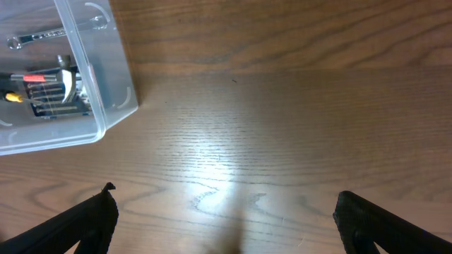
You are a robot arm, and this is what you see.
the wrench @ (97, 23) depth along approach from the fingertips	0.265 metres
Image vertical correction to aim the fingers at the wrench @ (97, 23)	Up
fingers to the screwdriver @ (11, 97) forward along the gripper's axis	0.272 metres
measured depth of the container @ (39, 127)	0.364 metres
